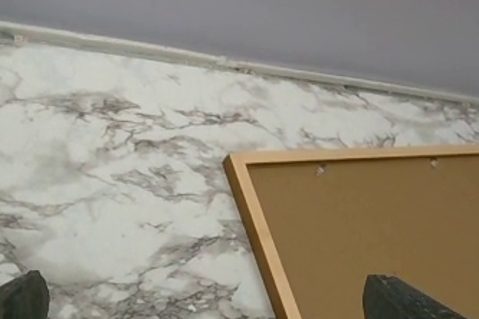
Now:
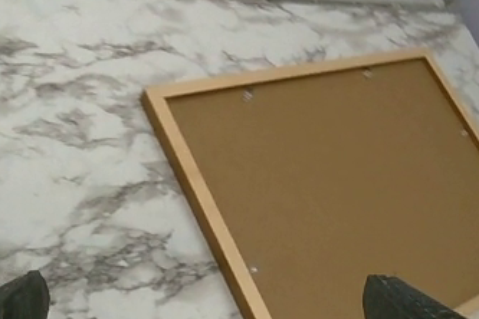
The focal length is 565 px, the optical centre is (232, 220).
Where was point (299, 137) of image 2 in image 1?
[365, 213]
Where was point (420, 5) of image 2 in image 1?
out of view
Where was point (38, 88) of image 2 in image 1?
[136, 143]
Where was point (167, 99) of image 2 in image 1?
[248, 165]
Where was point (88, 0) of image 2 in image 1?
[187, 73]
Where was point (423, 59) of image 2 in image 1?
out of view
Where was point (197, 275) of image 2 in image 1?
out of view
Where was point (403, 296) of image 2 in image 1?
on the gripper
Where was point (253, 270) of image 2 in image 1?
out of view
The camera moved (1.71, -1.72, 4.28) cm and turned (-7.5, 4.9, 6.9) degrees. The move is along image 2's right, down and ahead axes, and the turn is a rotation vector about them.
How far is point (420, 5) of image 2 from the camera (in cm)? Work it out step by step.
In image 1: out of view, so can't triangulate
Estimated depth ≈ 85.5 cm
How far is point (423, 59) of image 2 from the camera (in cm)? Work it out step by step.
In image 1: out of view, so can't triangulate
Estimated depth ≈ 76.9 cm
